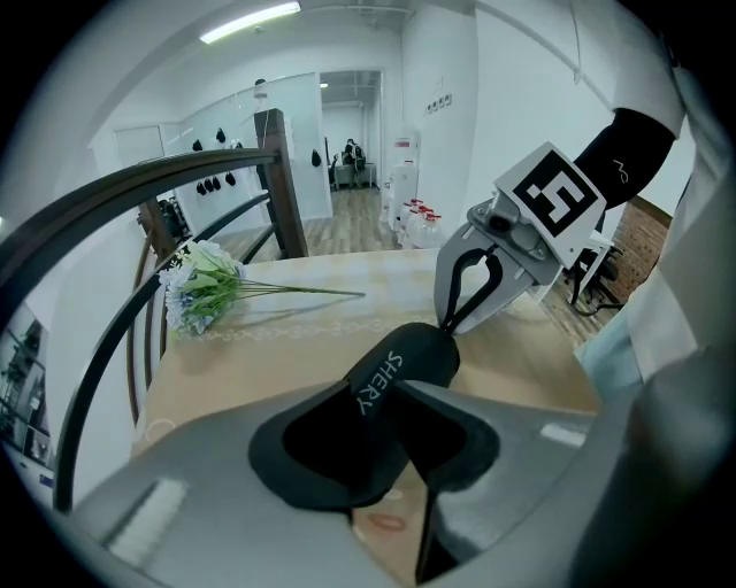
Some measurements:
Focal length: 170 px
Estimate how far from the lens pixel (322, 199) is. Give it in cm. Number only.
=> 270.1
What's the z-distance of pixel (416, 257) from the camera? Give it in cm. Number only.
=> 31.9
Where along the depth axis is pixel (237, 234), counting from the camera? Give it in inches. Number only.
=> 104.5
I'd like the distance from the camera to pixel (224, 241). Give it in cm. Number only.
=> 249.3
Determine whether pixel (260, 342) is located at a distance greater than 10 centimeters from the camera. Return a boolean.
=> true
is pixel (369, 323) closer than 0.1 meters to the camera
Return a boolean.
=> false
